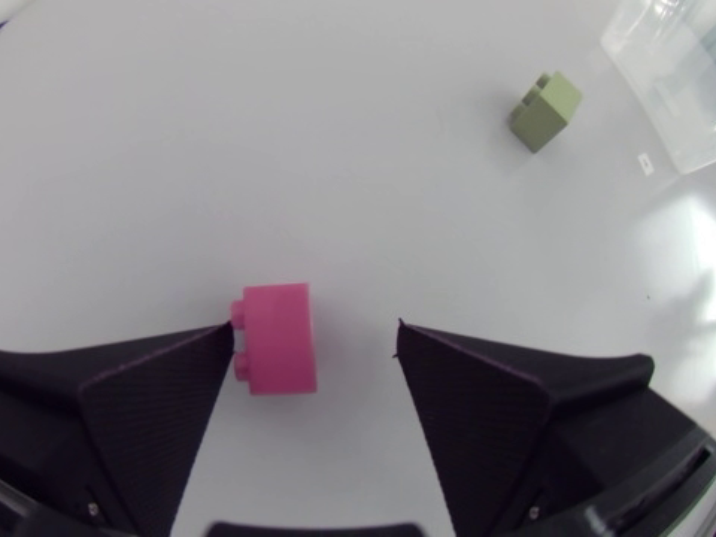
how far between point (103, 143) and point (285, 17)
Measure in inches. Roughly is fine. Answer: Approx. 5 inches.
Distance of point (129, 399) from the lens, in inches? Roughly is fine. Answer: Approx. 2 inches.
I need the actual distance from point (560, 264) to point (129, 399), not the on-screen one. Measure in inches. Roughly is fine. Answer: Approx. 7 inches.
What depth does the camera see point (560, 264) at, in inches? Roughly is fine. Answer: Approx. 6 inches.
Check: point (285, 212) nearer than 3 inches to camera? Answer: No.
Checking: how far is point (285, 17) from my camera right now, in inches? Roughly is fine. Answer: Approx. 6 inches.
